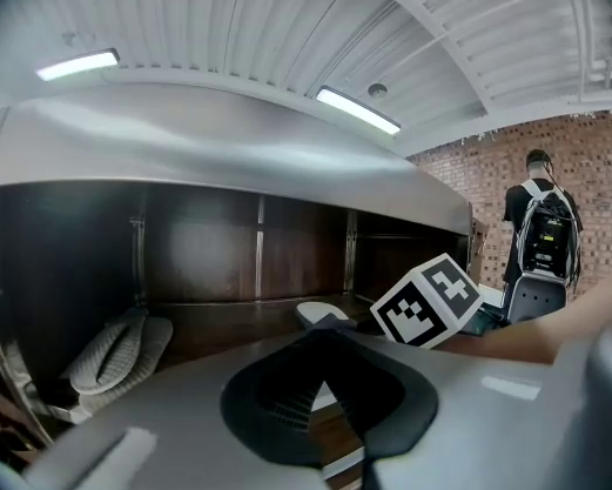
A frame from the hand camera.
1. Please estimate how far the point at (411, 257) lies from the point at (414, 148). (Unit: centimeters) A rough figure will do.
about 291 cm
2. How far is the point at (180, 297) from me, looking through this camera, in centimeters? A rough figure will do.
about 46 cm
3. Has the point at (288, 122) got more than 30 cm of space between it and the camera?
no
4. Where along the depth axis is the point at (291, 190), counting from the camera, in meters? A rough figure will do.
about 0.14 m
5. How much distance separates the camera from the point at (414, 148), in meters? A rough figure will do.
about 2.38 m
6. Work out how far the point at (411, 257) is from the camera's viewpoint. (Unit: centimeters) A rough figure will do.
about 45 cm
